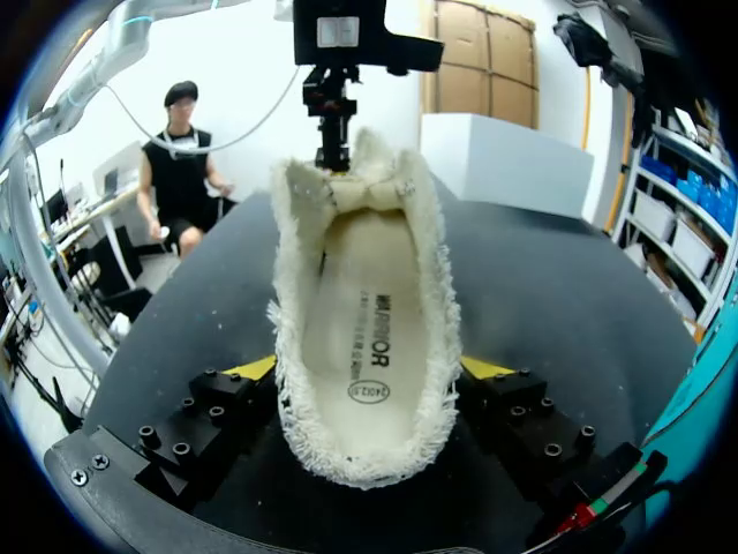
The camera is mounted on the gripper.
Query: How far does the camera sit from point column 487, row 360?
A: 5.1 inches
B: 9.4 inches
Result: A
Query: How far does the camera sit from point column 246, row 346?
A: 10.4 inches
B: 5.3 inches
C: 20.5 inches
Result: B
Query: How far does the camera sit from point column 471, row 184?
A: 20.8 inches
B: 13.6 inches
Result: B
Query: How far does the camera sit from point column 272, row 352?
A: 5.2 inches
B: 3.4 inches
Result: A
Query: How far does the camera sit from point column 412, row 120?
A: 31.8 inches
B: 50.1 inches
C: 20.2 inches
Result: B
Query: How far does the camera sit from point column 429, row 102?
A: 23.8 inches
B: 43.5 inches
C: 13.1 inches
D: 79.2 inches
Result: B
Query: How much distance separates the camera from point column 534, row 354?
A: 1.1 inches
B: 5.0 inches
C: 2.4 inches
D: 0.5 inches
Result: B
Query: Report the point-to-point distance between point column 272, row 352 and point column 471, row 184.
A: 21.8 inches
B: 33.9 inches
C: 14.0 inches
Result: C
